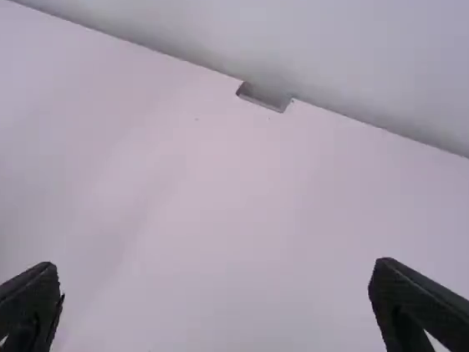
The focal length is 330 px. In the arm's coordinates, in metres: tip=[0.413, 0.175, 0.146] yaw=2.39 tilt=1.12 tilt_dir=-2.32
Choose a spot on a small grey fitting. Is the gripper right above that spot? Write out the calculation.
Small grey fitting: at (263, 97)
Spot straight below the gripper: below the picture
Gap right in the picture ≈ 0.058 m
Gap up in the picture ≈ 0.282 m
Picture right, in the arm's axes = (cos(yaw), sin(yaw)) = (cos(2.39), sin(2.39)) = (-0.731, 0.683)
Picture up, in the arm's axes = (-sin(yaw), cos(yaw)) = (-0.683, -0.731)
Move = gap right * picture right + gap up * picture up = 0.058 * (-0.731, 0.683) + 0.282 * (-0.683, -0.731) = (-0.235, -0.167) m
New position = tip + move = (0.413, 0.175) + (-0.235, -0.167) = (0.178, 0.008) m
Distance to move = sqrt((-0.235)^2 + (-0.167)^2) = 0.288 m
Lined up (within 0.02 m)? 0.288 >= 0.02, so no
